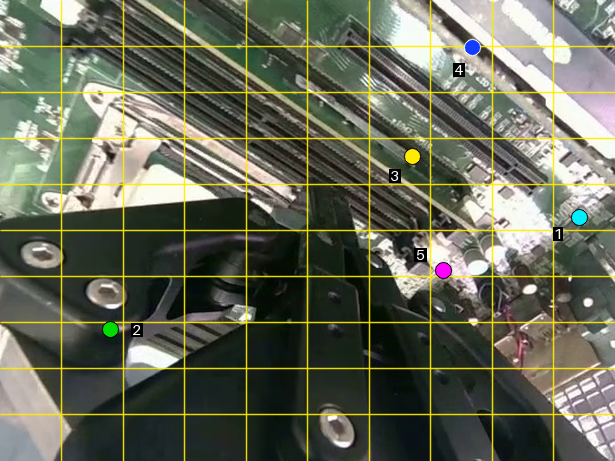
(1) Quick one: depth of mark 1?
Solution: 18.3 cm
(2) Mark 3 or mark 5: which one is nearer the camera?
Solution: mark 3
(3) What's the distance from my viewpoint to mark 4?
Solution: 8.0 cm
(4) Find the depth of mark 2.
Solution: 6.6 cm
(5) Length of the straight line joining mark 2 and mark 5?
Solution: 16.3 cm
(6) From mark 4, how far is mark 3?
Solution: 8.6 cm
